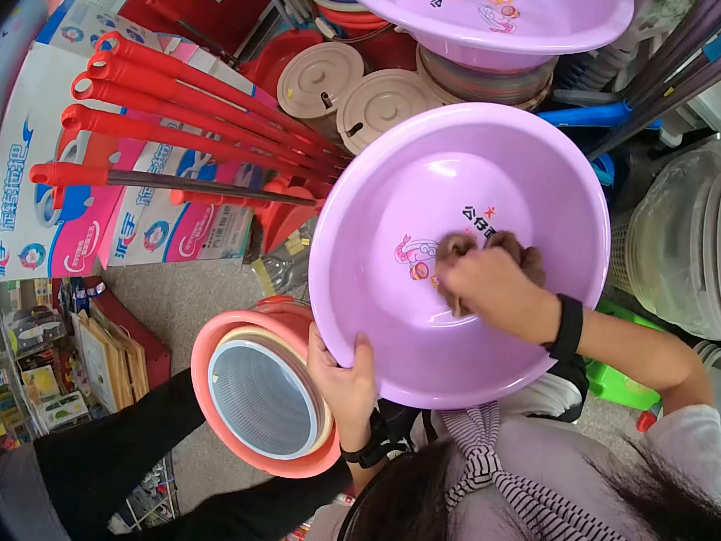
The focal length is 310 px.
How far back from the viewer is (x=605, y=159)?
54.8 centimetres

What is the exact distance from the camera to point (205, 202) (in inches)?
25.30

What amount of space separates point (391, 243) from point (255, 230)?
2.298 ft

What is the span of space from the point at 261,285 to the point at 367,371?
2.287ft

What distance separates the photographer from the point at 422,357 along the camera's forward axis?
1.180ft

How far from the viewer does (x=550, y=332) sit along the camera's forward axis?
0.233m

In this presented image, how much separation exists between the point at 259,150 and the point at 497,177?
382 mm

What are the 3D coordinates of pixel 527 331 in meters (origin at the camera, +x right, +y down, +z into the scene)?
(0.153, 0.057, 0.247)

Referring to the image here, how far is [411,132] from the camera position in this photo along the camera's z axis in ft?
0.723

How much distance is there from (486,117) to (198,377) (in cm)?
64.2

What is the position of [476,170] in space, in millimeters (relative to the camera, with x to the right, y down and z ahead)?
(138, -121, 335)

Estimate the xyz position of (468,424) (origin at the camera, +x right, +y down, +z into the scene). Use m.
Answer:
(0.115, 0.171, 0.290)

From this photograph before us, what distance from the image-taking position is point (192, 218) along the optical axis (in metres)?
0.644

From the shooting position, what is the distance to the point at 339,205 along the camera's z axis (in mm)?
239

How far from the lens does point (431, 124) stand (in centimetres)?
21.8

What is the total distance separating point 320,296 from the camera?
266 mm

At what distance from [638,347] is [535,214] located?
216 millimetres
